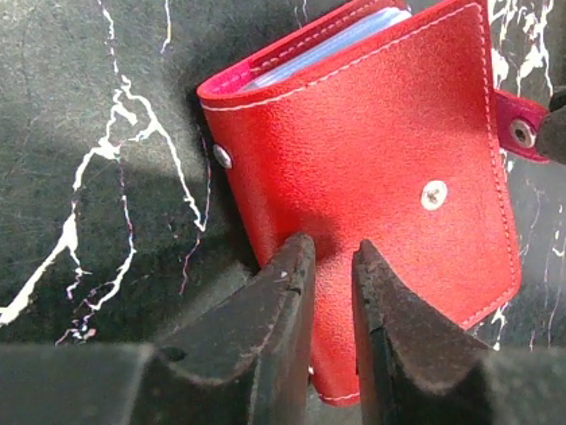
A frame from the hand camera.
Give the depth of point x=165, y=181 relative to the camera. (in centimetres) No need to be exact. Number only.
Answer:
14
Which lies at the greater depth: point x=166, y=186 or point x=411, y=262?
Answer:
point x=411, y=262
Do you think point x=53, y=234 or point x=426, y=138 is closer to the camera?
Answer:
point x=53, y=234
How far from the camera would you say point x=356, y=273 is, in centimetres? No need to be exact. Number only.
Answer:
12
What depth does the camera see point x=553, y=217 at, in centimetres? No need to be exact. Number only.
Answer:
28
